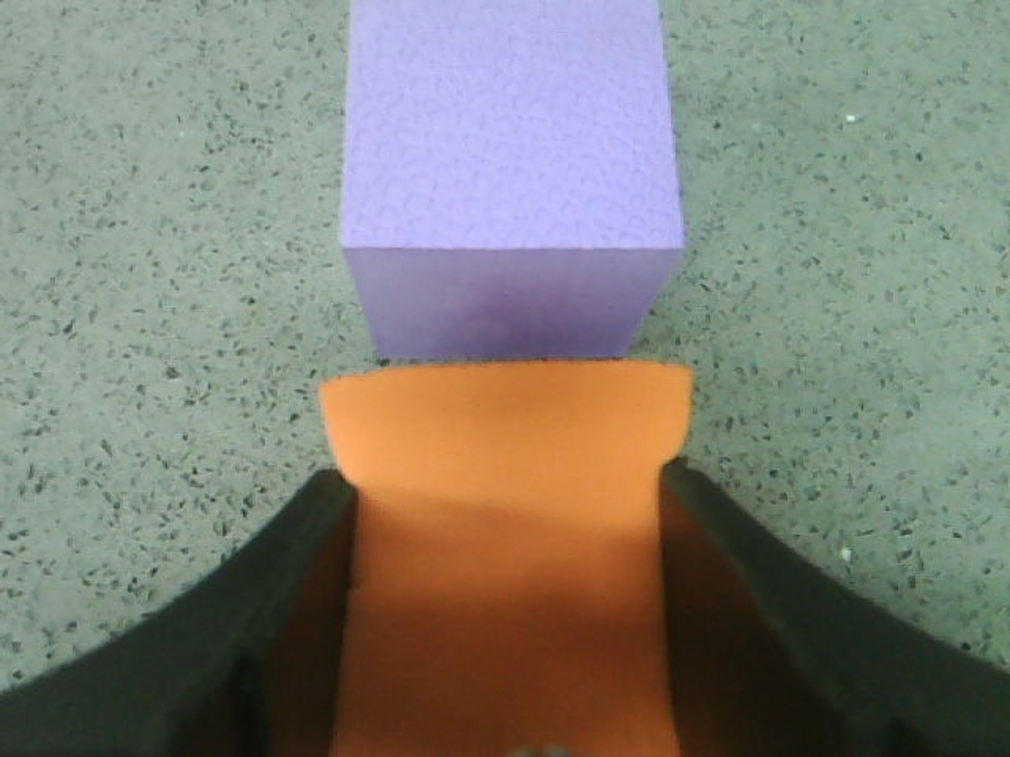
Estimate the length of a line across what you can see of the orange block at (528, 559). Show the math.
Actual size ≈ 4.4 cm
Endpoints: (354, 559), (658, 559)
Size in pixels = 658 − 354 = 304 px
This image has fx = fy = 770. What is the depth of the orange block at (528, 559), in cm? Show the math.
Depth = focal length × actual size ÷ size in pixels = 770 × 4.4 ÷ 304 = 11.1 cm
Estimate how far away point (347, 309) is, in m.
0.192
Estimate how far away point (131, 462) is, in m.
0.177
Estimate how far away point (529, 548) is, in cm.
11.0
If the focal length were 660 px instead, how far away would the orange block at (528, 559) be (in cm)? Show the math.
Depth = focal length × actual size ÷ size in pixels = 660 × 4.4 ÷ 304 = 9.6 cm
